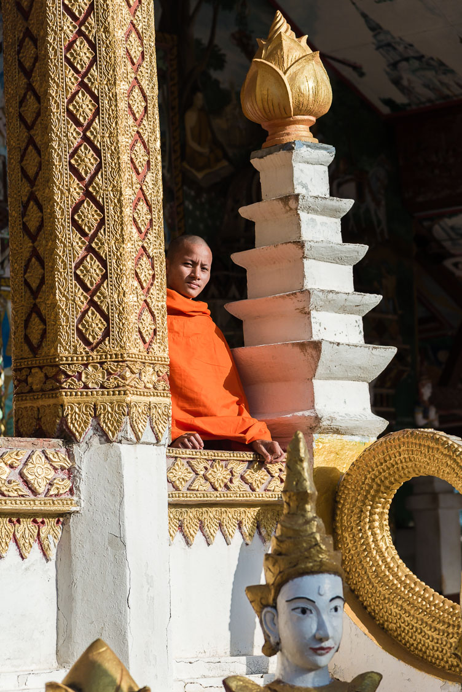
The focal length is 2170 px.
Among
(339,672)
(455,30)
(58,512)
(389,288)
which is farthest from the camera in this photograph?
(389,288)

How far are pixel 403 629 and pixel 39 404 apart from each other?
1.65 metres

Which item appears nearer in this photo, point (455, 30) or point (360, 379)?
point (360, 379)

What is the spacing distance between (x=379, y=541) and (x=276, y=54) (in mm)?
2133

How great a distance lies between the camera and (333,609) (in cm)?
516

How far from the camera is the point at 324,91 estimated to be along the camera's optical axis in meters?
8.88

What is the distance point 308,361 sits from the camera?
828cm

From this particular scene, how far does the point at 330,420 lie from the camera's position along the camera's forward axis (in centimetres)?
814

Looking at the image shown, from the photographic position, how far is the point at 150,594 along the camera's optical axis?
262 inches

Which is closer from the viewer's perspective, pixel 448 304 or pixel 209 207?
pixel 209 207

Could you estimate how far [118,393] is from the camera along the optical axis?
22.1ft

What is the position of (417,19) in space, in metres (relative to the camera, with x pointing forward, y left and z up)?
(17.42, -1.49, 2.62)

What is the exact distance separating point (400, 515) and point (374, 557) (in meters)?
13.1

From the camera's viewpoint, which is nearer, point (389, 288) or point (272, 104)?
point (272, 104)

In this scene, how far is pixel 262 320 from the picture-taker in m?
8.77

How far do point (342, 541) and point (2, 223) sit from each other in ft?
27.3

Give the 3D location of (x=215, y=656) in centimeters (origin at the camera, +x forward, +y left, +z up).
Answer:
(732, 5, -105)

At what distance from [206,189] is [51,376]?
1205 centimetres

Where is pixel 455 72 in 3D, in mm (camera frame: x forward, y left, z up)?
(18267, -1887, 2303)

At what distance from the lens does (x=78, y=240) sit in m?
6.85

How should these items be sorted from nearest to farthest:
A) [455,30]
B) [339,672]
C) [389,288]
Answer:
[339,672] < [455,30] < [389,288]

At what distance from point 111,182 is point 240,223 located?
1199cm

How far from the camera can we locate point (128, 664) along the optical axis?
641 centimetres
